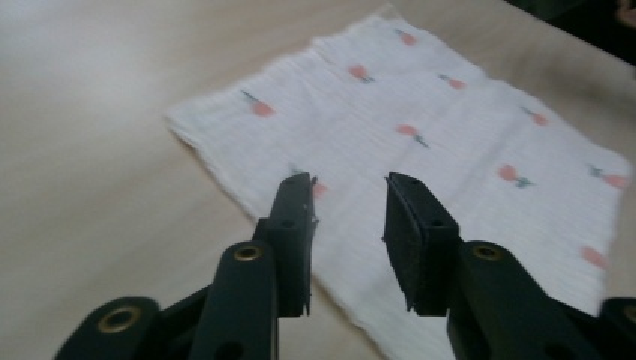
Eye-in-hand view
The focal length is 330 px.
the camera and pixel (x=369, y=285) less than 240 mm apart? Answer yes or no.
Yes
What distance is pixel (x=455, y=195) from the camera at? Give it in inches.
Roughly 8.8 in
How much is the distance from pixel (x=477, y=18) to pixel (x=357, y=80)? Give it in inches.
Roughly 10.0 in
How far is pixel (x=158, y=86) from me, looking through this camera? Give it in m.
Roughly 0.224 m
